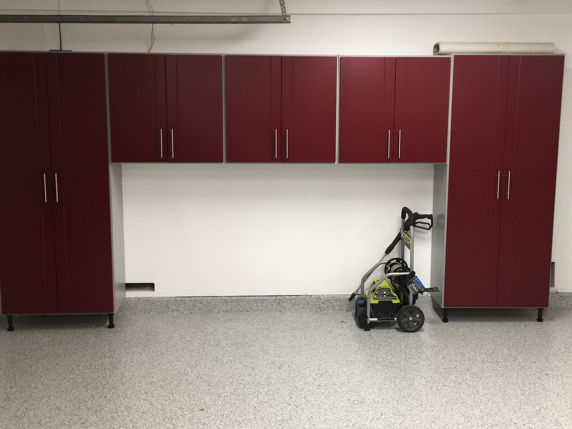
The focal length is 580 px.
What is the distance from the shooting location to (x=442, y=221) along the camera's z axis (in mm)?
4669

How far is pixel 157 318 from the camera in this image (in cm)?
489

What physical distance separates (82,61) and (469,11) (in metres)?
3.08

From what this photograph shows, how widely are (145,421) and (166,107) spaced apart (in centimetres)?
228

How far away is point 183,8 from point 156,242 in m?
1.94

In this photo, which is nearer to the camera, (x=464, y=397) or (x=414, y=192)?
(x=464, y=397)

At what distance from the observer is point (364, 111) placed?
14.7ft

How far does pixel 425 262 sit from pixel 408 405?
1.82 metres

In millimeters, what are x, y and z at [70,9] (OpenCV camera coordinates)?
(-1704, -1628, 4589)

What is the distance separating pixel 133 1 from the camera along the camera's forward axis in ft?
15.1

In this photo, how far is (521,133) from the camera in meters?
4.45

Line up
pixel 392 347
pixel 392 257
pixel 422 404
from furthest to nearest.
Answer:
pixel 392 257 > pixel 392 347 > pixel 422 404

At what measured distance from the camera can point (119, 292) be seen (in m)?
4.82

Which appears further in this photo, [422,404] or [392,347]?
[392,347]

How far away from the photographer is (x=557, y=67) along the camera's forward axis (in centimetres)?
437

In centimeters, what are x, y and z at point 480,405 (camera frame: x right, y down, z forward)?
(116, 114, 345)

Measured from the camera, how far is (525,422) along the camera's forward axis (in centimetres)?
326

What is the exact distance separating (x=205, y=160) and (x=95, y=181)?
843 millimetres

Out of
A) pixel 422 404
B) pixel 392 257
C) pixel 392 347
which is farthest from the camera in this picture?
pixel 392 257

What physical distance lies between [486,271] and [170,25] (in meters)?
3.22

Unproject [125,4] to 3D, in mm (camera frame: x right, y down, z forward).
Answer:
(-1275, -1674, 4601)

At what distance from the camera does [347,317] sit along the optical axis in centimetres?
487

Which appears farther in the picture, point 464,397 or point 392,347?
point 392,347
